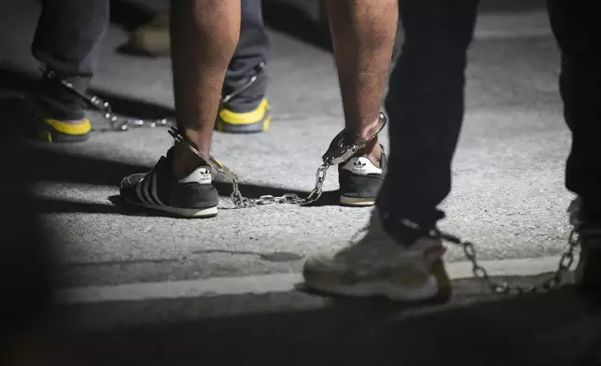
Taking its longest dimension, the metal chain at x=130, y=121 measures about 0.5 m.
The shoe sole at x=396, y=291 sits 2.3 m from the camera.
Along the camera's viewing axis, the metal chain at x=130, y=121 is 3.4 m out.
